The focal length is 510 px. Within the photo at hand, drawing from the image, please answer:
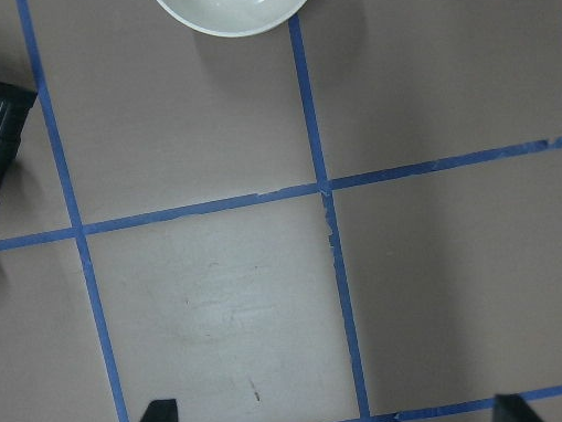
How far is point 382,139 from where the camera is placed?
18.44 inches

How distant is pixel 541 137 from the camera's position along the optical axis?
45.9 cm

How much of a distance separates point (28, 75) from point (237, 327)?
307mm

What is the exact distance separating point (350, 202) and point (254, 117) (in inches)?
4.68

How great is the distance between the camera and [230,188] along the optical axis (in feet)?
1.583

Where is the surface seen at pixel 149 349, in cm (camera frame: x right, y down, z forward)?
(-13.0, 13.8, 50.7)

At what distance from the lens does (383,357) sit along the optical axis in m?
0.495

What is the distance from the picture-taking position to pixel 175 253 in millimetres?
494

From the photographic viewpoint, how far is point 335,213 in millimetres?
480

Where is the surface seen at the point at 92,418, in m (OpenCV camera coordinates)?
(-0.192, 0.211, 0.520)

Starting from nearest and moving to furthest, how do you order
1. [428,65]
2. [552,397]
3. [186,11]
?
[186,11]
[428,65]
[552,397]

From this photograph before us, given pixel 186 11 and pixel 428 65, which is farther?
pixel 428 65

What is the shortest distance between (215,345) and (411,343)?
191 millimetres

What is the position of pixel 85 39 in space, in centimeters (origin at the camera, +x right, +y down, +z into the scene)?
(-17.8, -15.6, 47.2)

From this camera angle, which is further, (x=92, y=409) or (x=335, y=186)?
(x=92, y=409)

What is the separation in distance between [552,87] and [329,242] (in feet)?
0.801

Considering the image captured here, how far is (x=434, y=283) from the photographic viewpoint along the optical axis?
0.483 m

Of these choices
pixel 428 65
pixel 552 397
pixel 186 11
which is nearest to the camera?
pixel 186 11

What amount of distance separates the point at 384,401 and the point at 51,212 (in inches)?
14.70

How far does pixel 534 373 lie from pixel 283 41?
398mm

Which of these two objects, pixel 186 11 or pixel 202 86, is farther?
pixel 202 86

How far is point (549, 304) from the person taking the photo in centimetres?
47.9

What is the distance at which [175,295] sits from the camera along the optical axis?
49.9cm
